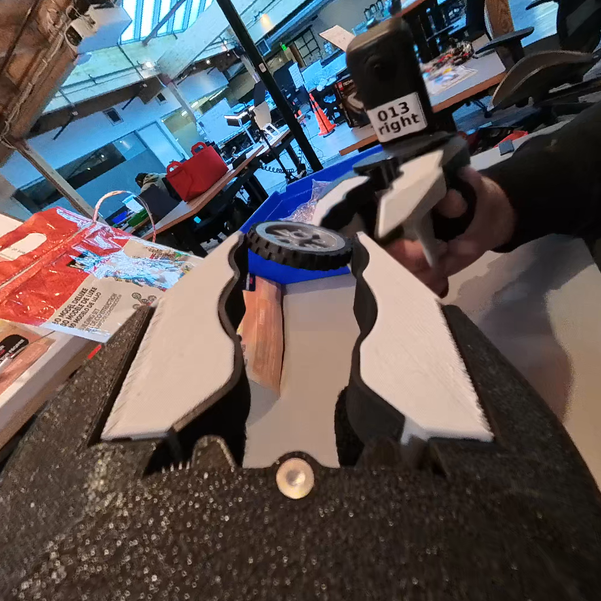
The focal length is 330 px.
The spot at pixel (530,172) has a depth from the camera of 10.7 in.
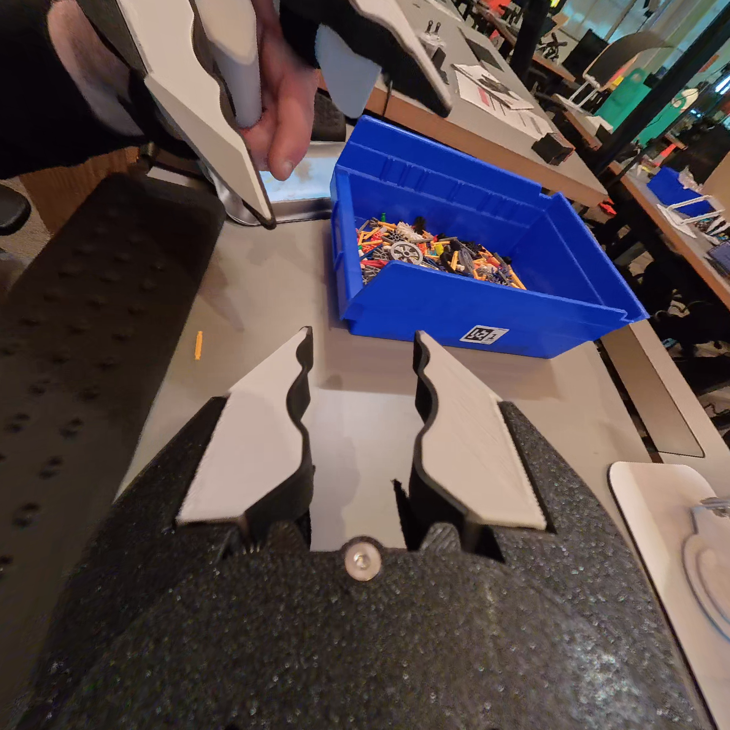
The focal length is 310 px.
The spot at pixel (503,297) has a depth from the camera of 9.8 in.
